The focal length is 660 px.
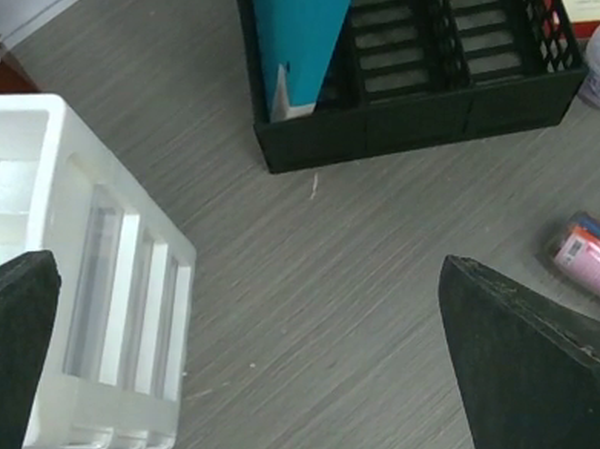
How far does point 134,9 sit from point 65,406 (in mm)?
459

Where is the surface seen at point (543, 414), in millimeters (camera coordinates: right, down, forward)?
(35, 27, 99)

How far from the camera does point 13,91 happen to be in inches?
24.03

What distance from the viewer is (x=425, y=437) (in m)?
0.507

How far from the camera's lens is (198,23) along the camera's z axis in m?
0.647

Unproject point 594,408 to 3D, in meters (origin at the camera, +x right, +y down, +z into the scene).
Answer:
(0.036, 0.022, 0.085)

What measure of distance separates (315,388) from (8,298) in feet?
1.407

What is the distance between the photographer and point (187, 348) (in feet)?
1.792

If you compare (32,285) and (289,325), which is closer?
(32,285)

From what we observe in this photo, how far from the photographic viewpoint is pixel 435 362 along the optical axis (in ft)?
1.718

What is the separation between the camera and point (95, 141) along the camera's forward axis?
360 millimetres

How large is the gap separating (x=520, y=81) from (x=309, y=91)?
0.158 m

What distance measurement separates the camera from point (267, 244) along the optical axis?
0.567 meters

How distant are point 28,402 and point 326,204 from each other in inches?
17.85

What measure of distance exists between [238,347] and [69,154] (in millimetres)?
260

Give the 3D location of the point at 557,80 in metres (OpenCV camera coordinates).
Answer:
(0.191, -0.108, 0.501)

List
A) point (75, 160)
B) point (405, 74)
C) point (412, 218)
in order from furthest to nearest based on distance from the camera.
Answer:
1. point (405, 74)
2. point (412, 218)
3. point (75, 160)

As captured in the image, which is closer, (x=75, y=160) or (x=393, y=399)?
(x=75, y=160)

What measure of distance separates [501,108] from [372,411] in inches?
10.10

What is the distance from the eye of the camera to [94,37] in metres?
0.655

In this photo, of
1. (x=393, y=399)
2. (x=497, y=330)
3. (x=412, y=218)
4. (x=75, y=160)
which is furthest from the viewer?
(x=412, y=218)

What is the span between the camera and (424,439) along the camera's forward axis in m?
0.507

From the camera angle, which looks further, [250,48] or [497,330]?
[250,48]
